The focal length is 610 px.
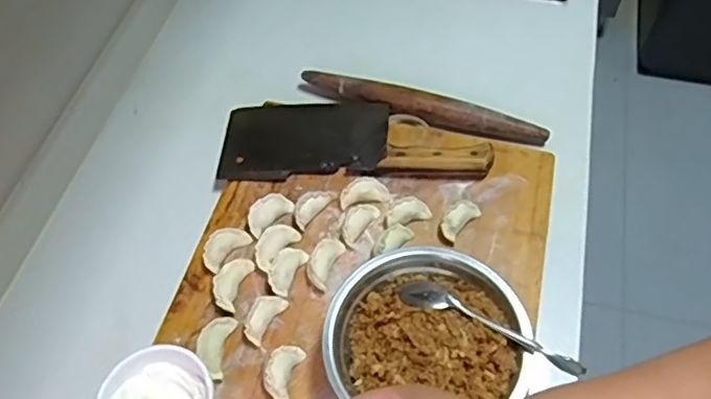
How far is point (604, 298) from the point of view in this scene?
148.6cm

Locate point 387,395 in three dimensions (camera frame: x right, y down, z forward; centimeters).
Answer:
(2.1, 13.0, 40.6)

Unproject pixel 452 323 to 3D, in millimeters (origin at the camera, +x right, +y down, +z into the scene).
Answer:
(83, 107, 527)

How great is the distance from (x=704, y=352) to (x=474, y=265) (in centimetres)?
23.7

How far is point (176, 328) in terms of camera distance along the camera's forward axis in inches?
23.60

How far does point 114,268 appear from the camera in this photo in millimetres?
670

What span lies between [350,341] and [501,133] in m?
0.327

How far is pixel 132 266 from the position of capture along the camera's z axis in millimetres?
673

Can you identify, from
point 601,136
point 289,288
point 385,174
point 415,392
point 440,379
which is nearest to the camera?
point 415,392

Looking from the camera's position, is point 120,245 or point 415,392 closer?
point 415,392

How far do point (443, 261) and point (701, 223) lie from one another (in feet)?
5.559

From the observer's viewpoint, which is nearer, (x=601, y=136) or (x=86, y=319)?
(x=86, y=319)

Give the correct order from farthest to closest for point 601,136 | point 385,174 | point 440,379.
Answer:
point 601,136
point 385,174
point 440,379

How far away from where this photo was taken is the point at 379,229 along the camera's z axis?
2.150ft

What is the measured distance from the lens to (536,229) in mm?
649

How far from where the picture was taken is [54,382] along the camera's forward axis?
59.4cm

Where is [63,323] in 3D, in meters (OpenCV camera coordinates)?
(-0.301, 0.127, 0.628)

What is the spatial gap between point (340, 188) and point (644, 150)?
1.565 meters

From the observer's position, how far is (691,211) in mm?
1935

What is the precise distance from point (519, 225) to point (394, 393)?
310mm

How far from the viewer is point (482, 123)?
734 millimetres

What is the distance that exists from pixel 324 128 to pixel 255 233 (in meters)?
0.161

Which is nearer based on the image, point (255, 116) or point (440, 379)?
point (440, 379)
